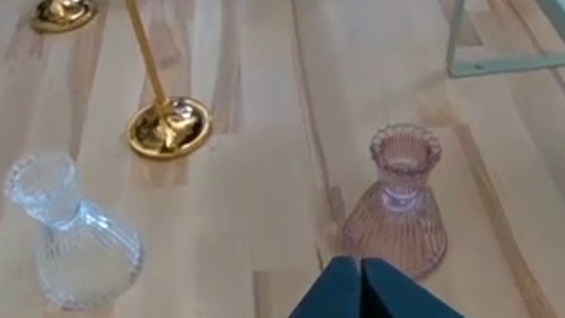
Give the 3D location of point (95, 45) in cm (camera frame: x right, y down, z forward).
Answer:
(-17.6, -10.7, 55.0)

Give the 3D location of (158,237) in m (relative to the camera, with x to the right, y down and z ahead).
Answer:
(-0.085, 0.054, 0.389)

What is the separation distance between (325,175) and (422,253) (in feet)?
0.320

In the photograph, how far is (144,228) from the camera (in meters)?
0.395

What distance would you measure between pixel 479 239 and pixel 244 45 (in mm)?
284

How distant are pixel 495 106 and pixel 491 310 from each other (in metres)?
0.186

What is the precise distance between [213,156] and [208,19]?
7.39 inches

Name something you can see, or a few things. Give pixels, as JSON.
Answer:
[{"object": "pinkish glass holder", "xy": [396, 204]}]

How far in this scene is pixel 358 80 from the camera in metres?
0.484

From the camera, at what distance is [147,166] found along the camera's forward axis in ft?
1.428

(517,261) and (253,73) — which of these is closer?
(517,261)

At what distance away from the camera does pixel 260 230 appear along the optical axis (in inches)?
15.15

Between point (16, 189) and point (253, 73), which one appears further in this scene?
point (253, 73)

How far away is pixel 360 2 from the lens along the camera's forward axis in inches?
22.25

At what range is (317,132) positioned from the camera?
1.461ft

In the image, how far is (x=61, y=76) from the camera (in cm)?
52.0

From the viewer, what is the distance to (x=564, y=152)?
40.9cm

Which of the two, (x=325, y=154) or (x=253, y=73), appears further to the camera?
(x=253, y=73)
